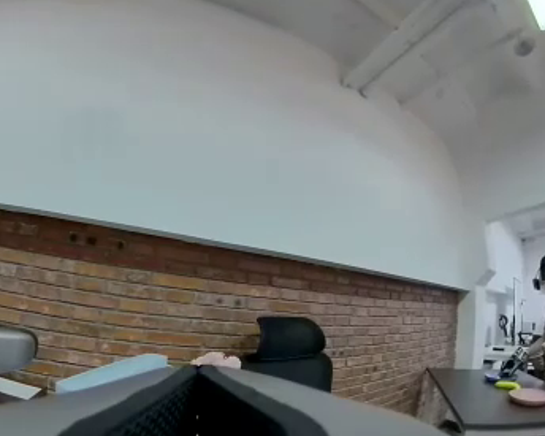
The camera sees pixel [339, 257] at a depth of 1.20 metres.
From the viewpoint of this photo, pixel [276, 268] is 1.14 metres away.
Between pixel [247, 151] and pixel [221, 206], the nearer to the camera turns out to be pixel [221, 206].
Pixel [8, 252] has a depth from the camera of 0.54 metres.
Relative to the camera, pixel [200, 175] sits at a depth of 0.92 metres.
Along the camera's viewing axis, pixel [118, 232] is 0.80 metres out.
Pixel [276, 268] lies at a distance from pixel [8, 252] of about 1.16 metres.
